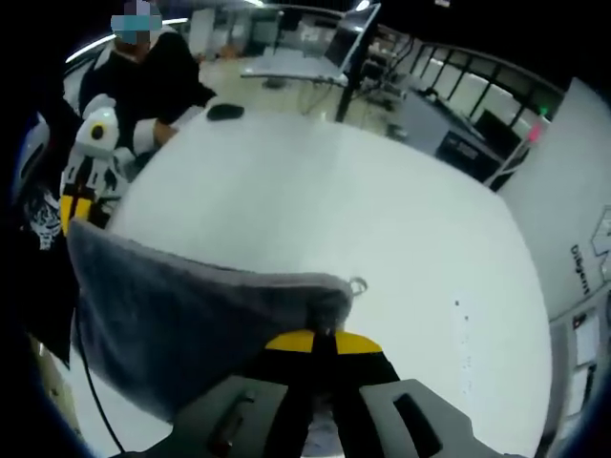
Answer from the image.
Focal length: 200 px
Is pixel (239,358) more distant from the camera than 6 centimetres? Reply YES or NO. YES.
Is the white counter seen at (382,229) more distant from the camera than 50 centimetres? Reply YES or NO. NO.
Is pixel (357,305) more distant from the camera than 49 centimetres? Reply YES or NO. NO.
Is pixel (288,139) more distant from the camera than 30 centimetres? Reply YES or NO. YES.
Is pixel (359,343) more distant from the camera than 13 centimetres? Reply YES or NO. NO.
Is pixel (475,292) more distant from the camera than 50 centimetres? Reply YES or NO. NO.
